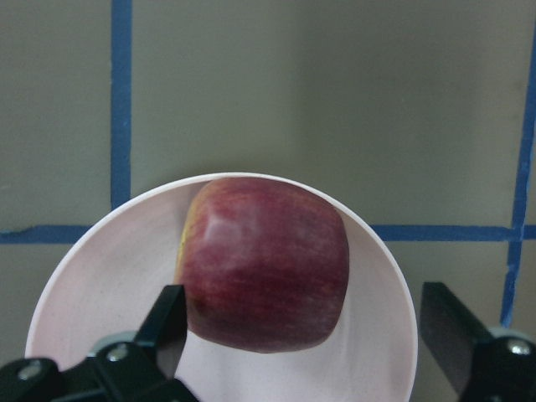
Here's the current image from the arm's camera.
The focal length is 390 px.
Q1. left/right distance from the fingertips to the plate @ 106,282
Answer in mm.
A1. Left by 95 mm.

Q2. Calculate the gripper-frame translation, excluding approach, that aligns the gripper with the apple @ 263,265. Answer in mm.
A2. Left by 16 mm, then up by 14 mm.

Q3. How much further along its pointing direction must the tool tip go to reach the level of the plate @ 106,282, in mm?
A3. 31 mm.

